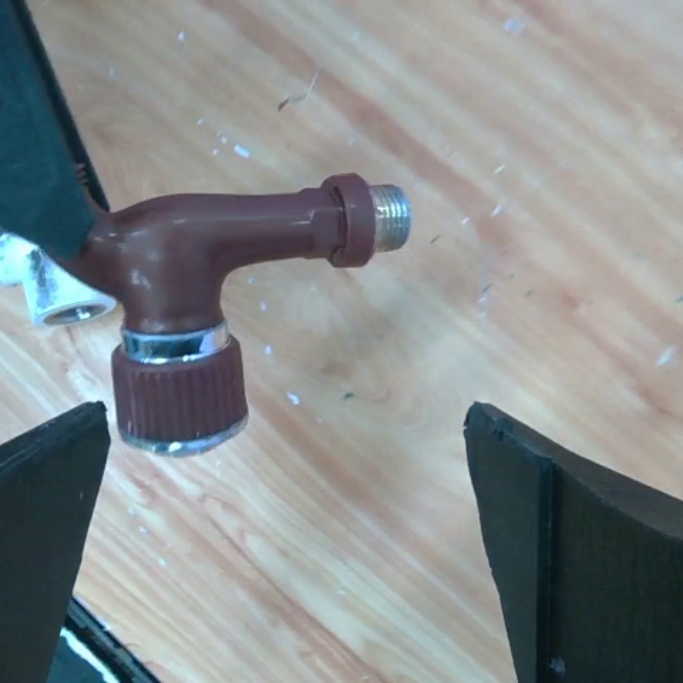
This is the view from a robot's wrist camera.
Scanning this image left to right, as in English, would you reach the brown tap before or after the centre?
before
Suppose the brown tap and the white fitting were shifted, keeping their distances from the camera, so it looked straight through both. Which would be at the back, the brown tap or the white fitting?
the white fitting
